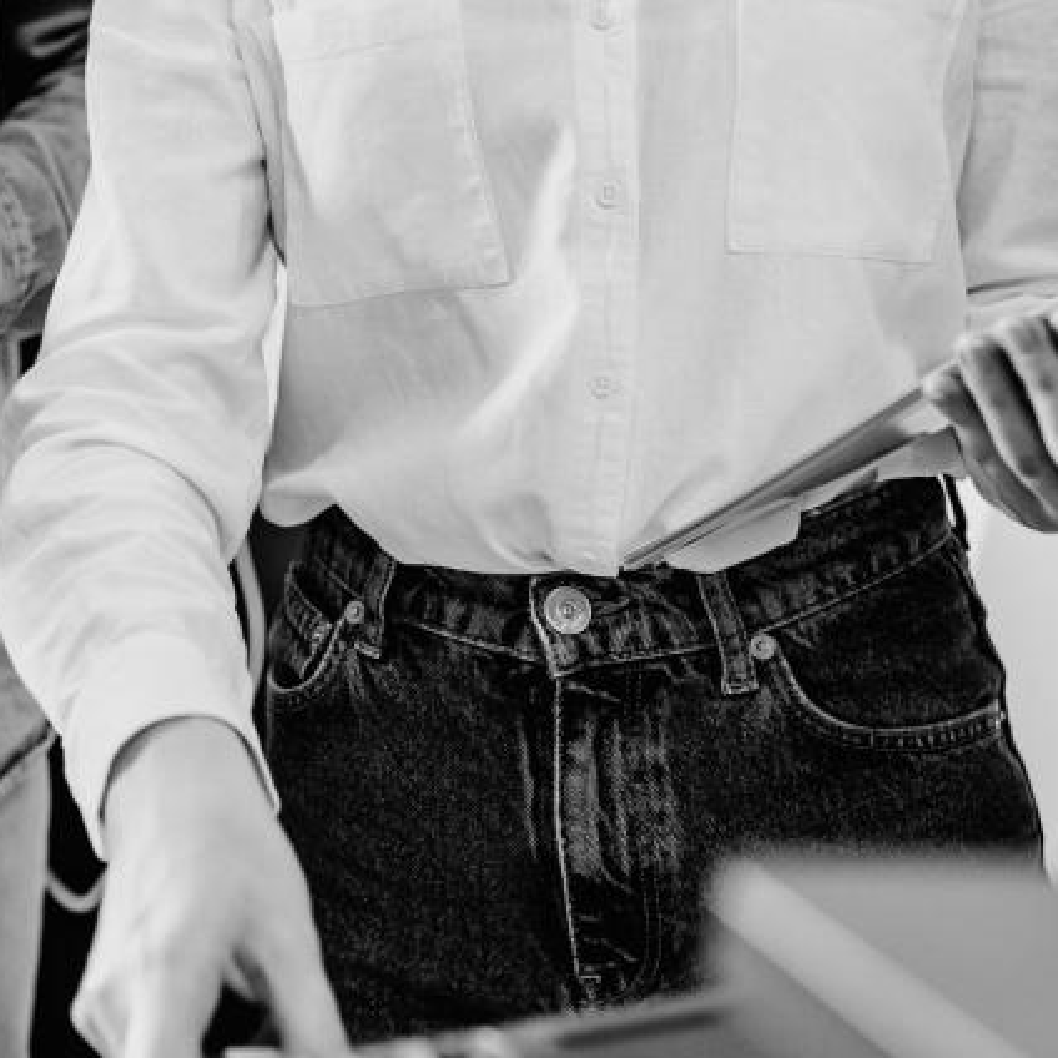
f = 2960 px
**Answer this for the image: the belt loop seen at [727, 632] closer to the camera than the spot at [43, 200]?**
Yes.

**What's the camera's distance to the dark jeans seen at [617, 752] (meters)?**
1.319 meters.

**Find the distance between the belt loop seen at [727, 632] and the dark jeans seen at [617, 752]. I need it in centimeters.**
7.2 centimeters.

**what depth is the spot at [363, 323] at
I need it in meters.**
1.353 meters.

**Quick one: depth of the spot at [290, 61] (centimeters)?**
134.2 centimeters.

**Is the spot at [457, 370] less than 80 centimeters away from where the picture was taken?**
No.

